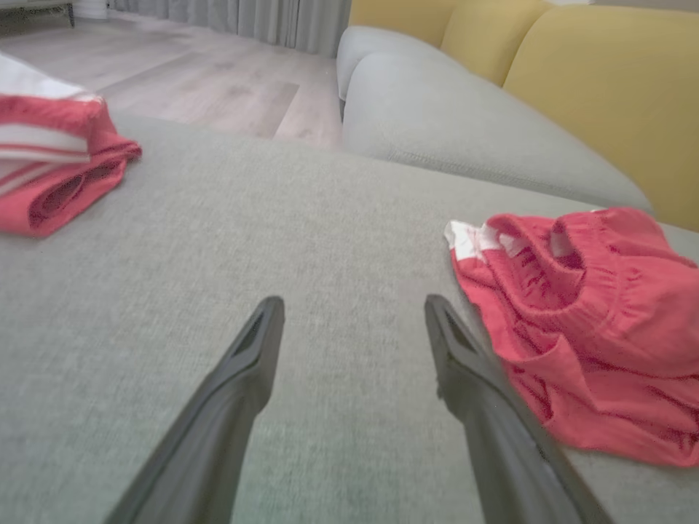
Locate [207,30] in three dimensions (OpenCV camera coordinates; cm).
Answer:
(-118.4, -192.9, 300.3)

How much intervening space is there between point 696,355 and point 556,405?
0.069 m

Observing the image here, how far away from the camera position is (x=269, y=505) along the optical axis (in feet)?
0.368

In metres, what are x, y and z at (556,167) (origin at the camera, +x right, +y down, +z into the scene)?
(0.358, -0.163, 0.612)

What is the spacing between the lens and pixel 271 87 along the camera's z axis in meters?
1.986

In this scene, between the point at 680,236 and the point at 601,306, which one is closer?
the point at 601,306

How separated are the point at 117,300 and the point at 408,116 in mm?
617

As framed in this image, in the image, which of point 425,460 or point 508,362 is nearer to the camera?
point 425,460

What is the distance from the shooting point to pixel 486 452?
65 millimetres

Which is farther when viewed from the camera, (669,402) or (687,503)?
(669,402)

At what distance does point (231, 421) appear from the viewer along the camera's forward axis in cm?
6.9

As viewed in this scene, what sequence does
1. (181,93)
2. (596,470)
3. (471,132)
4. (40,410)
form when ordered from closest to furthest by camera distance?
(40,410)
(596,470)
(471,132)
(181,93)

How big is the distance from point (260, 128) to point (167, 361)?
57.08 inches

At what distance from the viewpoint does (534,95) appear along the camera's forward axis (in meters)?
1.225

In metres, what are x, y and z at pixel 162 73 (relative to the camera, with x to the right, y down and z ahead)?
(-0.925, -0.931, 1.776)

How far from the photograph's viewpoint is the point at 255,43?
297.2 centimetres

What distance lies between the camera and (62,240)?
7.18 inches

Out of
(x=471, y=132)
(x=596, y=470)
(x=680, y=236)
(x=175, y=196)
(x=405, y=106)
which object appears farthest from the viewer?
(x=405, y=106)

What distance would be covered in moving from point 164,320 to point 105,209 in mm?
99

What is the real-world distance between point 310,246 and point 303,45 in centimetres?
357.1

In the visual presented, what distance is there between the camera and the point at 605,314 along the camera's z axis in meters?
0.150

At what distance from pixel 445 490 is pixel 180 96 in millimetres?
1817

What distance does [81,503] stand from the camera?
0.103m
